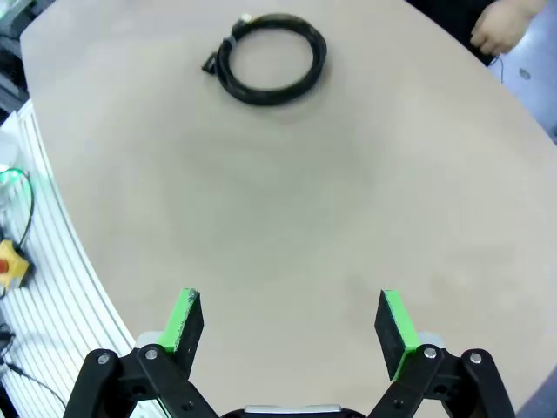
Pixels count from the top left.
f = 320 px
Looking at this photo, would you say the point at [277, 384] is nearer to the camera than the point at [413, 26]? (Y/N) Y.
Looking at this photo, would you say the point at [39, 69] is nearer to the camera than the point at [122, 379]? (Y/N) N.
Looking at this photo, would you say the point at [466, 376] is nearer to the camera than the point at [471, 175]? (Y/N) Y.
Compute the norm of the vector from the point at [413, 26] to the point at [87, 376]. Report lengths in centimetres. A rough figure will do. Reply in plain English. Approximately 51 centimetres.
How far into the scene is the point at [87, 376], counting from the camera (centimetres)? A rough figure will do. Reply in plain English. I'd say 7 centimetres.
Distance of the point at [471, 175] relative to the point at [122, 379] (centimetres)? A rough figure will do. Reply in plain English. Close to 38 centimetres.
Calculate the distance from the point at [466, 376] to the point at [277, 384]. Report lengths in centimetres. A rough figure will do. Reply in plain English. roughly 26 centimetres
